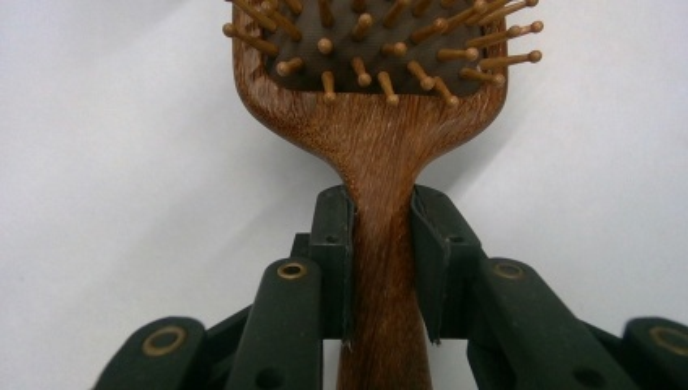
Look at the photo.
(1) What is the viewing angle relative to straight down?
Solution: 19 degrees
